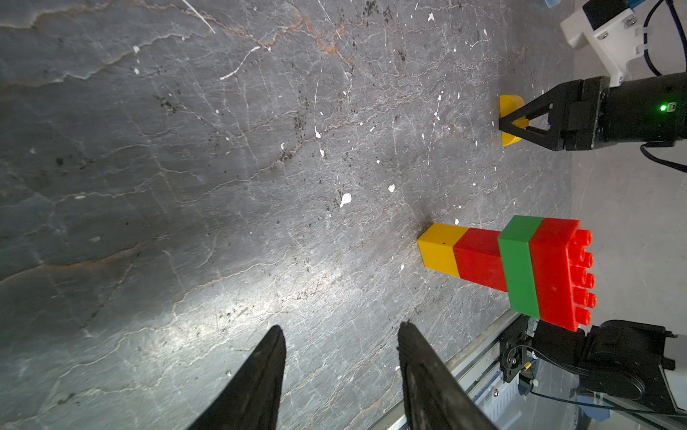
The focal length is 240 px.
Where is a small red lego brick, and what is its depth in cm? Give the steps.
Position in the image: (476, 249)
Edges: (456, 263), (501, 258)
Span in pixels = √((501 − 456)² + (263 − 258)²) = 45 px
Physical span ≈ 3.5 cm
Depth = focal length × physical span / span in pixels = 240 × 3.5 / 45 = 18.7 cm
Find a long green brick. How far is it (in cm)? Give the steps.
Position in the image: (516, 235)
Edges: (517, 311), (521, 215)
Span in pixels = √((521 − 517)² + (311 − 215)²) = 96 px
Physical span ≈ 7.0 cm
Depth = focal length × physical span / span in pixels = 240 × 7.0 / 96 = 17.5 cm
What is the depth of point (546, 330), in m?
0.375
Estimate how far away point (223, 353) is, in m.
0.144
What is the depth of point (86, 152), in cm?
10.8
